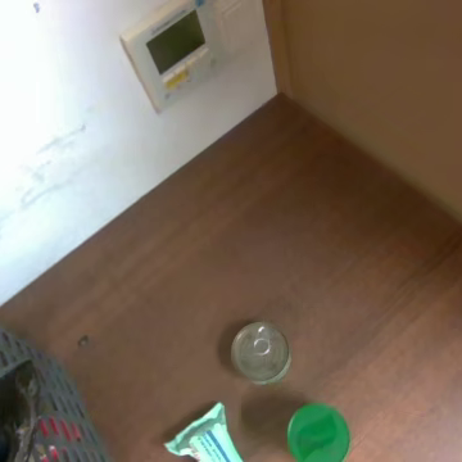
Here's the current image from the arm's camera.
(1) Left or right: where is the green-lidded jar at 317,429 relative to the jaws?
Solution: right
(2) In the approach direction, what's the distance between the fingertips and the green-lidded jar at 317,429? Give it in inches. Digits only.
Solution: 9.4
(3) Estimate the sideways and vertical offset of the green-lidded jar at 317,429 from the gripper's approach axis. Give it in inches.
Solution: right: 2.4 / down: 11.8
